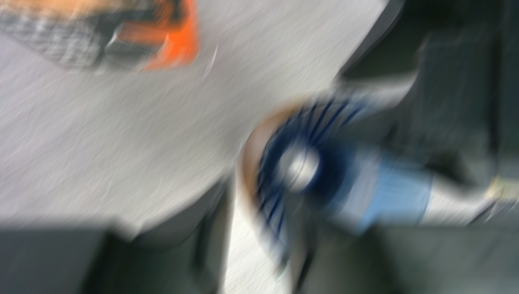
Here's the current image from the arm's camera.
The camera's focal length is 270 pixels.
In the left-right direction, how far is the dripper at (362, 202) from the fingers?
The lateral move that lines the hand up with the dripper at (362, 202) is 6.9 cm to the right.
